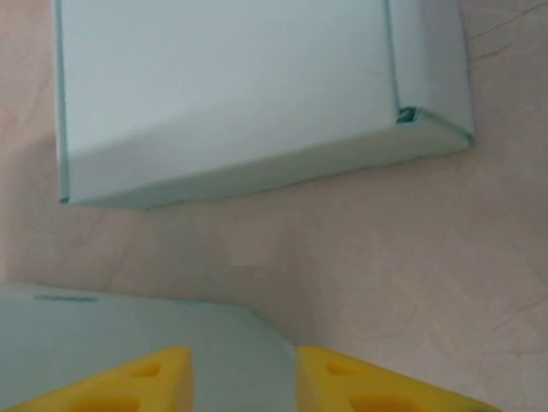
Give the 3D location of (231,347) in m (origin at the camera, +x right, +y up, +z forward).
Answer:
(-0.014, -0.046, 0.143)

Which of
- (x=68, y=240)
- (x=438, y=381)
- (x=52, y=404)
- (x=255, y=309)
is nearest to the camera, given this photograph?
(x=52, y=404)

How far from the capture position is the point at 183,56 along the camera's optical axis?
0.440ft

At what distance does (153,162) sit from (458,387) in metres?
0.113

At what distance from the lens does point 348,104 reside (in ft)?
0.332

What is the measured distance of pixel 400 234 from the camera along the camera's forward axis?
13.6 centimetres

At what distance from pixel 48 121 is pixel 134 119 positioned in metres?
0.158

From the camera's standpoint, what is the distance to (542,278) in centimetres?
11.5

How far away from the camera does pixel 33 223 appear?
0.931 feet

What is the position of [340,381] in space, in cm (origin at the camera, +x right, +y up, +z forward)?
(1.1, -2.9, 7.5)

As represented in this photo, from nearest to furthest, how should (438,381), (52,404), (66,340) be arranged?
1. (52,404)
2. (66,340)
3. (438,381)

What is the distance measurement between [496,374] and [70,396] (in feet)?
0.347

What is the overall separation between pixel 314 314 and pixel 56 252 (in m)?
0.185

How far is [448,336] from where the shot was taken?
0.128 metres

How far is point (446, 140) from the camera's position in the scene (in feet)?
0.363

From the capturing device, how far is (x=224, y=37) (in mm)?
124

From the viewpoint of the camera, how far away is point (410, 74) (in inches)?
3.64

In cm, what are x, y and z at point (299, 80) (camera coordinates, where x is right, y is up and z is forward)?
(0.6, 3.1, 10.9)

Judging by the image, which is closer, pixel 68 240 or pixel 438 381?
pixel 438 381

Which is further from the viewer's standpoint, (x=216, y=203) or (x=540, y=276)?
(x=216, y=203)

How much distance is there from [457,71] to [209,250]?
11.4 centimetres

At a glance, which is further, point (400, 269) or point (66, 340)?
point (400, 269)
